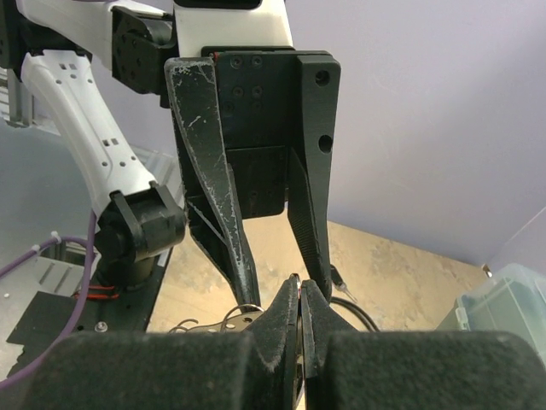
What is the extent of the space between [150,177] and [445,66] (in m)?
0.51

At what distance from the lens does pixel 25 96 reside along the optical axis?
2.118ft

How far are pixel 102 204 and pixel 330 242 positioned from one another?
439 millimetres

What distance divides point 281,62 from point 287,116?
0.089ft

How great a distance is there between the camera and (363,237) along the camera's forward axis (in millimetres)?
785

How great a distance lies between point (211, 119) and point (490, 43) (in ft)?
1.98

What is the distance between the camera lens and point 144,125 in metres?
0.71

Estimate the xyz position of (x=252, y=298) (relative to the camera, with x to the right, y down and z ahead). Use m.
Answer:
(-0.009, 0.043, 0.171)

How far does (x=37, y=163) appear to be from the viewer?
0.61 meters

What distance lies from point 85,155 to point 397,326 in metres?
0.54

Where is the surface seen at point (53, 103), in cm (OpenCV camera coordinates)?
(-24.1, -11.1, 42.9)

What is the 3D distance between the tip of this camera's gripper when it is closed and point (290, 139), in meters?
0.09

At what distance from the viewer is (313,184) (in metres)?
0.19

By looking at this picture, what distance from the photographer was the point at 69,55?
0.45 metres

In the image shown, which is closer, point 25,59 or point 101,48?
point 101,48

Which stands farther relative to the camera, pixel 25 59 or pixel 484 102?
pixel 484 102

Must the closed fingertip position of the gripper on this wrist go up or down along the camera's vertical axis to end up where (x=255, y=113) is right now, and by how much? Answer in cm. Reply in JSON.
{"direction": "up", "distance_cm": 7.6}

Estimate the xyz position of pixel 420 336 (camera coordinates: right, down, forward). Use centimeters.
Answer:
(1.3, 1.2, 3.2)

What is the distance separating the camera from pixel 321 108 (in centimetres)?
18.6

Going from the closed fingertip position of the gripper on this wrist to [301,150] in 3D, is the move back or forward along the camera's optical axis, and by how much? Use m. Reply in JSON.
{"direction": "forward", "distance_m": 0.044}

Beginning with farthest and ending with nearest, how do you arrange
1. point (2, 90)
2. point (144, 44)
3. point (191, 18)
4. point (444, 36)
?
1. point (2, 90)
2. point (444, 36)
3. point (144, 44)
4. point (191, 18)

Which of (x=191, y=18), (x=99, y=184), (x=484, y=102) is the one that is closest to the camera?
(x=191, y=18)

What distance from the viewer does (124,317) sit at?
468 mm

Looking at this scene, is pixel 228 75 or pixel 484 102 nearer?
pixel 228 75

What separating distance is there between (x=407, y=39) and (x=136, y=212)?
48.7 cm

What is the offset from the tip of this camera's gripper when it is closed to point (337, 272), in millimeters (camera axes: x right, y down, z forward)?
(107, 96, 520)

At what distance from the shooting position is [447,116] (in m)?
0.66
